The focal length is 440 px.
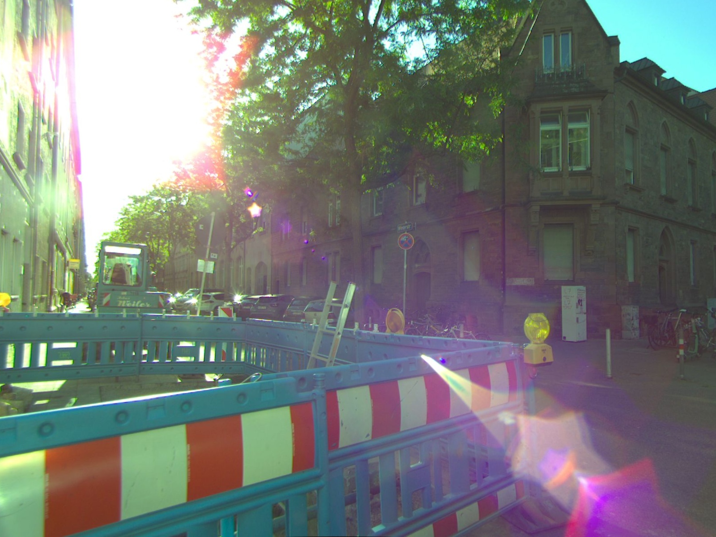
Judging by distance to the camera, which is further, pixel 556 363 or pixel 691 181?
pixel 691 181

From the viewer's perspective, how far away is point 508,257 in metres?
16.3

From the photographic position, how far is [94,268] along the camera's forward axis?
9.65 meters

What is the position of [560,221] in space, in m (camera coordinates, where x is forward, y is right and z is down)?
(16.27, 7.32, -1.64)

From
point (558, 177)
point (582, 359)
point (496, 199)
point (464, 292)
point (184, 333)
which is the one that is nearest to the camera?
point (184, 333)

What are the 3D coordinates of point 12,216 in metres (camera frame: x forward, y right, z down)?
(10.09, -8.14, -1.17)

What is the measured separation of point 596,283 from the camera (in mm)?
15810

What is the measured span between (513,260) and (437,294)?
13.6 feet

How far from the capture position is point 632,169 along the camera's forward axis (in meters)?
17.7

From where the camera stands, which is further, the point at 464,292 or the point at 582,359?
the point at 464,292

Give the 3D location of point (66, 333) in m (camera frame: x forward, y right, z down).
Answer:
(6.59, -4.48, 0.95)

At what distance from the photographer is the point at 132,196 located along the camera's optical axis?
45.8 metres

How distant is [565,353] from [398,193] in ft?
41.3

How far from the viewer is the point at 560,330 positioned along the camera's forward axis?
1493 centimetres

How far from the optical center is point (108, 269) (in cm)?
982

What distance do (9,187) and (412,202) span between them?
50.7 feet

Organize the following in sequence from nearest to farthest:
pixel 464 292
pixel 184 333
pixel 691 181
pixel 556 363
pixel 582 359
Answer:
pixel 184 333
pixel 556 363
pixel 582 359
pixel 464 292
pixel 691 181

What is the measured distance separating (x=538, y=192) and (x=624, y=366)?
23.5 feet

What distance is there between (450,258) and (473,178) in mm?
3306

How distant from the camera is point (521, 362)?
1033 centimetres

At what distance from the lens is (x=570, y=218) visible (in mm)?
16077

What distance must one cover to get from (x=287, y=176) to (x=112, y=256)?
10970 millimetres

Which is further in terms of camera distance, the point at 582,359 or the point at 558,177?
the point at 558,177
